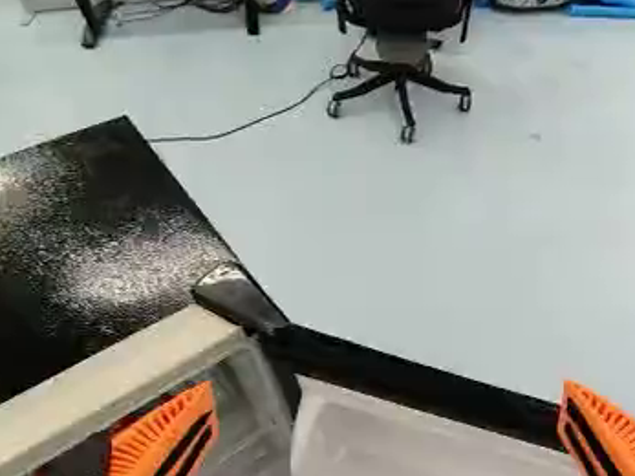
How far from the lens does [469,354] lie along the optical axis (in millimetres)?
1195

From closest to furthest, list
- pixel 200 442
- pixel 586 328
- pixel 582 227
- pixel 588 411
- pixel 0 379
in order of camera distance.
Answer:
pixel 588 411 < pixel 200 442 < pixel 0 379 < pixel 586 328 < pixel 582 227

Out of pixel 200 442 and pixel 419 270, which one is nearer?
pixel 200 442

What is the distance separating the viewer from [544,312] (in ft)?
4.158

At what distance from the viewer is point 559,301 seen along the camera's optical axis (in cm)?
129.0

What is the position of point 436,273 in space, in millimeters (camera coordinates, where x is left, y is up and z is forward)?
(-399, -119, 1419)

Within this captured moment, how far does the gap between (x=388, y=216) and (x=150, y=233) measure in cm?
123.7

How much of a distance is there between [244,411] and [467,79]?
2.099 meters

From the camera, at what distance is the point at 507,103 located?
209.5 centimetres

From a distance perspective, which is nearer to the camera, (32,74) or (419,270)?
(419,270)

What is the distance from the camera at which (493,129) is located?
6.430 ft

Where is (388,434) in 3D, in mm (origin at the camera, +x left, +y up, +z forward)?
(-65, -181, 379)

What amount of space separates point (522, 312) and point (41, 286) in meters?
1.237

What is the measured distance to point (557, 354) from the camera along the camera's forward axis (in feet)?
3.804

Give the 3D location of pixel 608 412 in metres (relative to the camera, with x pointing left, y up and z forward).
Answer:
(-0.099, -0.059, 0.131)

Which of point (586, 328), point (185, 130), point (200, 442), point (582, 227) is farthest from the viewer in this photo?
point (185, 130)

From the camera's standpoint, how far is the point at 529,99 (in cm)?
210.3

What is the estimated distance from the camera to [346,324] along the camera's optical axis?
1320 millimetres

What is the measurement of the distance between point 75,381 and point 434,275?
1.202 metres

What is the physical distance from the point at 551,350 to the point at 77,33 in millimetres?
2988

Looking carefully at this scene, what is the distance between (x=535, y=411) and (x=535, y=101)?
2.133 m

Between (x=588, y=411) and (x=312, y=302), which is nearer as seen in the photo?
(x=588, y=411)

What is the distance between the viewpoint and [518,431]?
0.317 meters
